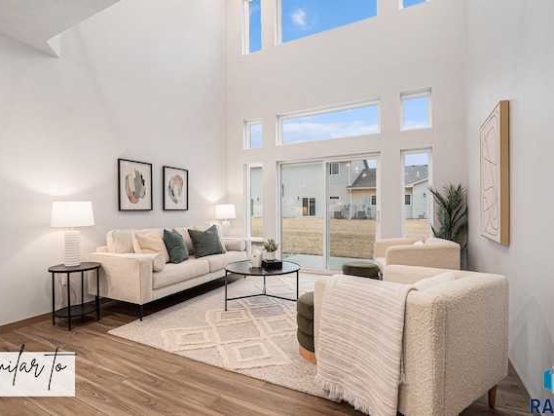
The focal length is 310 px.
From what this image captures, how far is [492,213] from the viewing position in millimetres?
2763

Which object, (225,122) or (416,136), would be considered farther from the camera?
(225,122)

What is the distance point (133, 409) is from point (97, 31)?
13.8 ft

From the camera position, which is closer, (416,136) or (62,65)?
(62,65)

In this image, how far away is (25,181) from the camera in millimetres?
3084

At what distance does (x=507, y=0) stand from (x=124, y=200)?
14.5 feet

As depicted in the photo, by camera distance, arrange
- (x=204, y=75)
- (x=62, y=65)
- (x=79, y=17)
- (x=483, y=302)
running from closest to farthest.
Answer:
(x=483, y=302) → (x=79, y=17) → (x=62, y=65) → (x=204, y=75)

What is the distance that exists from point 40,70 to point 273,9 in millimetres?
4361

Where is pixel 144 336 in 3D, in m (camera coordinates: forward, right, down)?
(2.80, -1.21, 1.17)

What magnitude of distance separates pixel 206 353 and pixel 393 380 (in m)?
1.58

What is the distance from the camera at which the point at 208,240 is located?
4.52 meters

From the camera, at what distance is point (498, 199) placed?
2.53 metres

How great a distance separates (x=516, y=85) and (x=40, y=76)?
4.33 m

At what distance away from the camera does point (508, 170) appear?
2366 mm

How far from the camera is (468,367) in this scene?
1.51 meters

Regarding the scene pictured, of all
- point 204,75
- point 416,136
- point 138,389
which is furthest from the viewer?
point 204,75

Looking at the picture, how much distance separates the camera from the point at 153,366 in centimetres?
228

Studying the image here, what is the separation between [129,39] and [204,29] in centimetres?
188

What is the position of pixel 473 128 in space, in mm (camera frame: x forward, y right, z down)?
(3796, 2348, -955)

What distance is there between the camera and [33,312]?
10.3 ft

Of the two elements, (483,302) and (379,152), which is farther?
(379,152)

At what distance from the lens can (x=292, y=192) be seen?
5.86 meters

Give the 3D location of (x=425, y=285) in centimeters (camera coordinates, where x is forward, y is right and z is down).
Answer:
(165, 78, 41)
